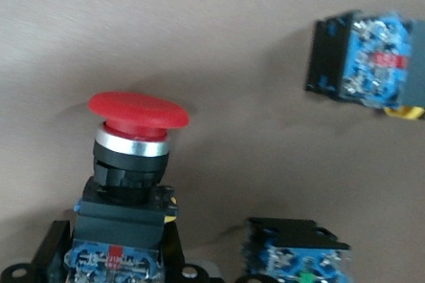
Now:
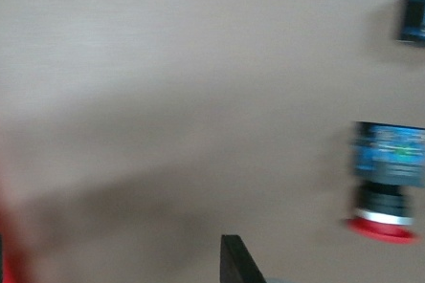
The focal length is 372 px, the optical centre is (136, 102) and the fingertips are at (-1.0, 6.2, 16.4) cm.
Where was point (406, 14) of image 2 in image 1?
[318, 55]
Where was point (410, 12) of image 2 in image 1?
[323, 53]
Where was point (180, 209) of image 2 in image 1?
out of view
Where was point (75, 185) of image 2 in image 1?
out of view
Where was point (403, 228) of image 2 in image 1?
out of view
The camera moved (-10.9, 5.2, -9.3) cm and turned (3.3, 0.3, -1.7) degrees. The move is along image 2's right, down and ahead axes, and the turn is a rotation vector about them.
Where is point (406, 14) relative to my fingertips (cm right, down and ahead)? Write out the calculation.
In image 1: (318, 55)
Lens distortion: small
Without the rotation = (318, 55) rotated by (-3.3, -0.3, 1.7) degrees = (316, 82)
Parallax in x = 316 - 406 = -90 px
Pixels from centre = 316 - 136 = 180 px
Depth = (focal length * move right - pixels from centre * move ahead) / parallax = (372 * (-10.9) - 180 * (-9.3)) / (-90) = (-4054.8 - (-1674)) / (-90) = -2380.8 / (-90) = 26.5 cm
Right of the camera: about 19.5 cm
Down from the camera: about -6.3 cm
Offset = (right, down, depth) - fingertips = (19.5, -6.3, 26.5) - (-1.0, 6.2, 16.4) = (20.5, -12.5, 10.1) cm
Is that point where the fingertips would close? no
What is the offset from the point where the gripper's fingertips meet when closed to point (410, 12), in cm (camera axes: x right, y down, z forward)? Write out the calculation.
In image 1: (323, 53)
Lens distortion: small
Without the rotation = (323, 53) rotated by (-3.3, -0.3, 1.7) degrees = (321, 80)
Parallax in x = 321 - 410 = -89 px
Pixels from centre = 321 - 136 = 185 px
Depth = (focal length * move right - pixels from centre * move ahead) / parallax = (372 * (-10.9) - 185 * (-9.3)) / (-89) = (-4054.8 - (-1720.5)) / (-89) = -2334.3 / (-89) = 26.2 cm
Right of the camera: about 19.5 cm
Down from the camera: about -6.4 cm
Offset = (right, down, depth) - fingertips = (19.5, -6.4, 26.2) - (-1.0, 6.2, 16.4) = (20.5, -12.6, 9.8) cm
Is that point where the fingertips would close? no
